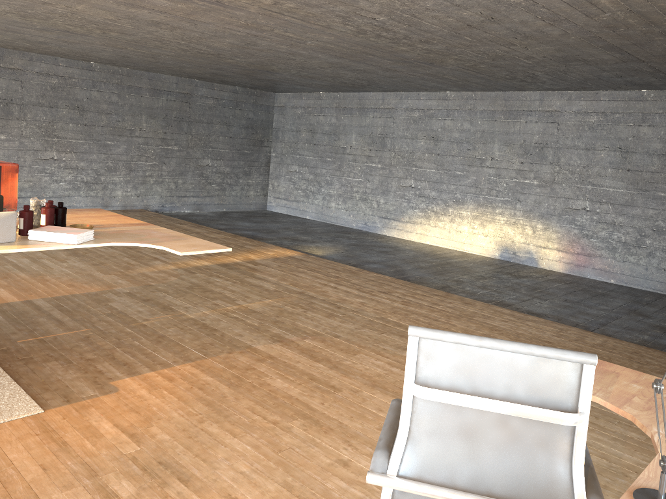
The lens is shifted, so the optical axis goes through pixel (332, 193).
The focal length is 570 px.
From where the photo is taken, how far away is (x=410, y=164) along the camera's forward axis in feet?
33.2

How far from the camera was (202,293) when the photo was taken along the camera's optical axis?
5.29m

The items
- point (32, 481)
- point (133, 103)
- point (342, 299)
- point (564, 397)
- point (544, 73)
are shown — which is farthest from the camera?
point (133, 103)

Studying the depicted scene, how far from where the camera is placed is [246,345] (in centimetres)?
404

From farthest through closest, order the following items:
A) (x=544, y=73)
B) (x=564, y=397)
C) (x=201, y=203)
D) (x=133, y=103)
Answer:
(x=201, y=203), (x=133, y=103), (x=544, y=73), (x=564, y=397)

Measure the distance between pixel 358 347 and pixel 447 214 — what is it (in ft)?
18.8

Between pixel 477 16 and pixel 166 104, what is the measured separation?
25.1 feet

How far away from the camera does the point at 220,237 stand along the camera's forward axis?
833cm

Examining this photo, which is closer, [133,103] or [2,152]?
[2,152]

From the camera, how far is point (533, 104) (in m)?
8.55

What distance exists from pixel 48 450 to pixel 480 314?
12.6 feet

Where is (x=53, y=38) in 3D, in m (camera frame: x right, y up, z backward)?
(-3.53, 1.97, -7.25)

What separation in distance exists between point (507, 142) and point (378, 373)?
5.98m

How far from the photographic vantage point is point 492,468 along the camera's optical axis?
4.60ft

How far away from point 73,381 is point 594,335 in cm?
413

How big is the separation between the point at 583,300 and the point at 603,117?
107 inches

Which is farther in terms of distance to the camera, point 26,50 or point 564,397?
point 26,50

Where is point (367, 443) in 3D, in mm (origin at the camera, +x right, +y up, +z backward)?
(172, -1234, -2834)

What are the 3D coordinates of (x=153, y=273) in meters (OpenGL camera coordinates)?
(-1.84, -0.82, -5.89)

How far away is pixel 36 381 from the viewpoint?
3.20m

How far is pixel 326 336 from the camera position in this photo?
172 inches

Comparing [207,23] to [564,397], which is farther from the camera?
[207,23]

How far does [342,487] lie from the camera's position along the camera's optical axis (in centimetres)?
245
